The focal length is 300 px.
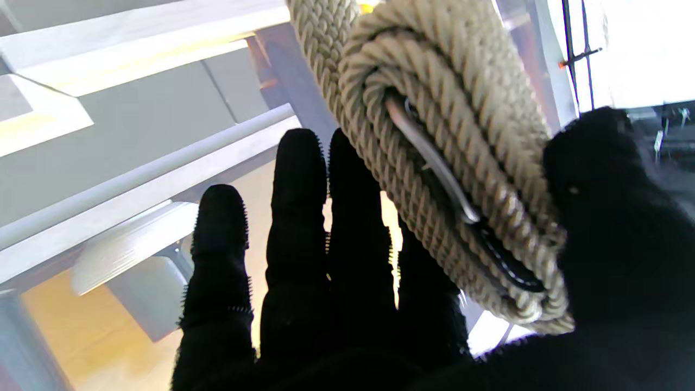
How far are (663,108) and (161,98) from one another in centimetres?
569.0

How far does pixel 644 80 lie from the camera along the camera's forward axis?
3235 mm

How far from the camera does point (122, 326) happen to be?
0.317 m

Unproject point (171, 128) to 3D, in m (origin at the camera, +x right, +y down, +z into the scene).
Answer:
(-0.206, -0.078, 0.346)

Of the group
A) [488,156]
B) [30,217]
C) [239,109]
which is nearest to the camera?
[488,156]

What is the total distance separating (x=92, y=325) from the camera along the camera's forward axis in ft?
0.992

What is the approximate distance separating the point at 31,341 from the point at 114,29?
32.7cm

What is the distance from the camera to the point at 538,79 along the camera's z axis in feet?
2.947

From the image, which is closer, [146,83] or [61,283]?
[61,283]

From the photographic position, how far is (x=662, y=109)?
3826 mm

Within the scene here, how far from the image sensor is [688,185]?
3365 mm

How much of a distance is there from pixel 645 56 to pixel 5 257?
4.427 metres

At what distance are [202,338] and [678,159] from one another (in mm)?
5327

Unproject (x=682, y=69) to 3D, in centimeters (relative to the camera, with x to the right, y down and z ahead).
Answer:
(362.1, -136.4, 310.6)

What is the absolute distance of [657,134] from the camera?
3740 millimetres

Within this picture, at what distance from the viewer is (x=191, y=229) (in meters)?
0.354

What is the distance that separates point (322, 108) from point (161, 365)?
39.2 centimetres

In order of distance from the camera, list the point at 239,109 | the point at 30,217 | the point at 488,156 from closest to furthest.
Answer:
the point at 488,156 → the point at 30,217 → the point at 239,109

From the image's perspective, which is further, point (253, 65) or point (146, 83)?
point (253, 65)

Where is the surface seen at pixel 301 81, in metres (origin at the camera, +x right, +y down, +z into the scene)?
(-0.067, -0.168, 0.438)

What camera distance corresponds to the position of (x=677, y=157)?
3.529 meters

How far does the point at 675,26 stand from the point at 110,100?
4229mm

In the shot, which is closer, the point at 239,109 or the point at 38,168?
the point at 38,168
